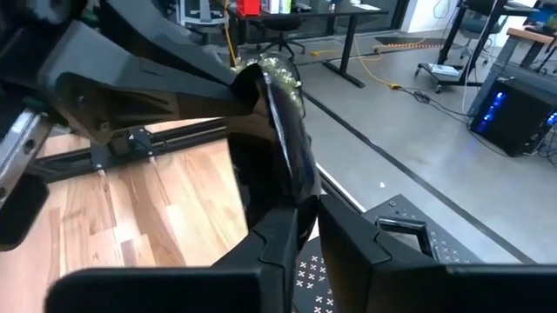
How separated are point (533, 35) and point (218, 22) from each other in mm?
2790

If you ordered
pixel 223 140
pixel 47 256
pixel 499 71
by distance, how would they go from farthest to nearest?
1. pixel 499 71
2. pixel 223 140
3. pixel 47 256

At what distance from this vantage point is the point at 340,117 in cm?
261.2

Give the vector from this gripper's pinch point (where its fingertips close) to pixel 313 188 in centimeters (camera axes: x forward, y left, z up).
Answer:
(0.2, -0.1, 0.6)

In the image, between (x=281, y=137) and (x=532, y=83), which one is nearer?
(x=281, y=137)

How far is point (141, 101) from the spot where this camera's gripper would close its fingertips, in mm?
89

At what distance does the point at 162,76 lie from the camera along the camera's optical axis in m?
0.122

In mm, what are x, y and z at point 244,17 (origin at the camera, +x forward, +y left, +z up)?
(2168, 305, 1069)

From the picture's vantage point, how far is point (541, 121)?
2.103m

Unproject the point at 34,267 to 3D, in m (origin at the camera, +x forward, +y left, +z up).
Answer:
(0.445, 0.398, -0.177)

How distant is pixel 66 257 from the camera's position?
0.461 metres

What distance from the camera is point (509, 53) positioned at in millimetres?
2448

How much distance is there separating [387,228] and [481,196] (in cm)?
199.6

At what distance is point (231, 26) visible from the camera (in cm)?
247.8

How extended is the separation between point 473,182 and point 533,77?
108.4 cm

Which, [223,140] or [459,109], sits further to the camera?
[459,109]

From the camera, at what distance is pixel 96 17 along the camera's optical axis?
0.125m

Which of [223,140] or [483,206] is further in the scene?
[483,206]

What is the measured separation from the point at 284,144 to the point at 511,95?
2879mm

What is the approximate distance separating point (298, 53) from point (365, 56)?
3.096ft

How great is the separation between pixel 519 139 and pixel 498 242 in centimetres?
112.4

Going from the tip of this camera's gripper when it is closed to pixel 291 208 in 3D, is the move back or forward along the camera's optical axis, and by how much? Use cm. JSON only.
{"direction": "back", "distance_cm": 1.8}

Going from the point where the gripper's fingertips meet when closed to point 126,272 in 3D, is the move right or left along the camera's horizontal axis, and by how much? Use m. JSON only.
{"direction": "left", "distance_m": 0.030}

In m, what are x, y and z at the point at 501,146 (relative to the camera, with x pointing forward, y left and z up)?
(2.388, -1.853, 0.084)

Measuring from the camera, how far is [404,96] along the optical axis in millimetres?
3106

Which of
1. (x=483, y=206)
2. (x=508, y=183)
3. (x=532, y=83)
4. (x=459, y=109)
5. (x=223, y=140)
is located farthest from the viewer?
(x=459, y=109)

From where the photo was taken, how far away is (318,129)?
95.27 inches
